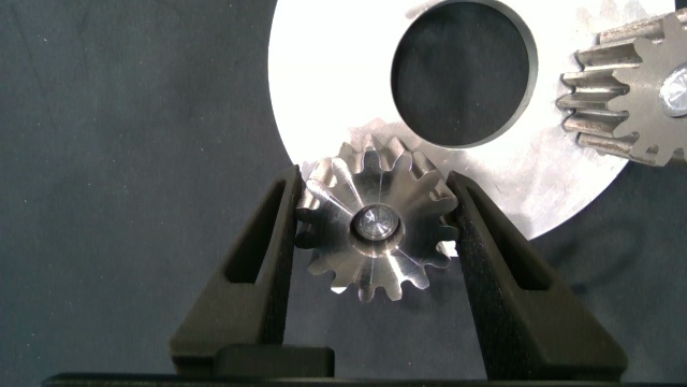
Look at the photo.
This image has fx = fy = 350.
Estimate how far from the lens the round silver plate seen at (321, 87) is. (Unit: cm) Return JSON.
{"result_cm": 12.6}
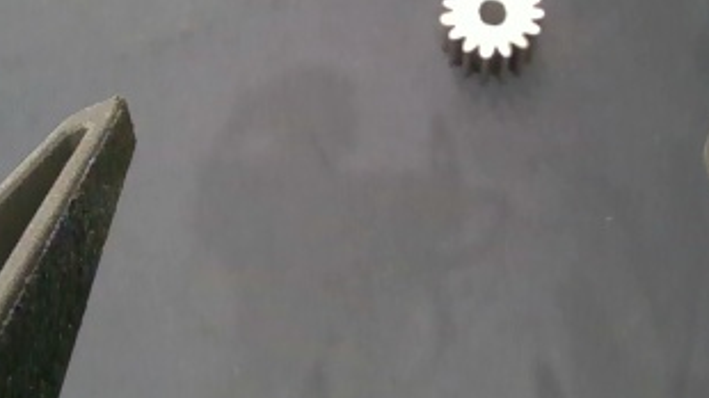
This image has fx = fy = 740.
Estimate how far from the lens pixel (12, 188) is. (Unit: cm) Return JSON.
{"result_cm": 9.8}
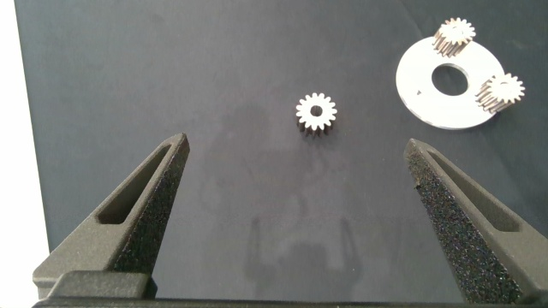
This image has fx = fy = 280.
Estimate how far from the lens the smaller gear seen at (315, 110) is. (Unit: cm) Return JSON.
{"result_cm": 36.6}
